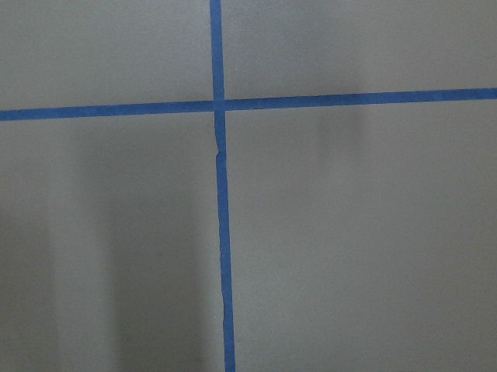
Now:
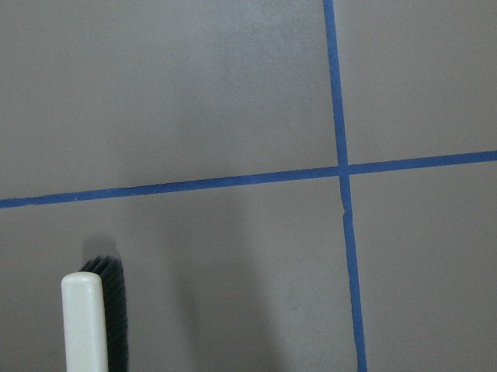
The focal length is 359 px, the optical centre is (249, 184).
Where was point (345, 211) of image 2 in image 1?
[218, 150]
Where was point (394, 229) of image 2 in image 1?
[270, 174]
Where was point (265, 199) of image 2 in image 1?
[131, 133]
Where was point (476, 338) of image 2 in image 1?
[349, 294]
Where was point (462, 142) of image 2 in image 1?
[349, 81]
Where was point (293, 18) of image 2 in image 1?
out of view
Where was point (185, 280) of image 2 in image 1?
[39, 220]
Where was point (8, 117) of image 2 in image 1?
out of view
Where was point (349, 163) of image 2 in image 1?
[225, 98]
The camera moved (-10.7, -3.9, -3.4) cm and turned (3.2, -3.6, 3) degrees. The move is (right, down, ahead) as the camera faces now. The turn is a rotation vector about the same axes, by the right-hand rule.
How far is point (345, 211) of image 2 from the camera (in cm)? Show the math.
In image 1: (218, 150)
Lens distortion: small
With the camera's turn undone = (218, 150) rotated by (-3.2, 3.6, -3) degrees = (239, 171)
Shift in x = 239 - 345 = -106 px
Pixels from centre = 239 - 249 = -10 px
Depth = (focal length · move right - pixels from centre · move ahead) / shift = (359 · (-10.7) - (-10) · (-3.4)) / (-106) = (-3841.3 - 34) / (-106) = -3875.3 / (-106) = 36.6 cm
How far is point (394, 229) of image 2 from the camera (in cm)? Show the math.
In image 1: (270, 174)
Lens distortion: small
With the camera's turn undone = (270, 174) rotated by (-3.2, 3.6, -3) degrees = (293, 192)
Shift in x = 293 - 394 = -101 px
Pixels from centre = 293 - 249 = 44 px
Depth = (focal length · move right - pixels from centre · move ahead) / shift = (359 · (-10.7) - 44 · (-3.4)) / (-101) = (-3841.3 - (-149.6)) / (-101) = -3691.7 / (-101) = 36.6 cm
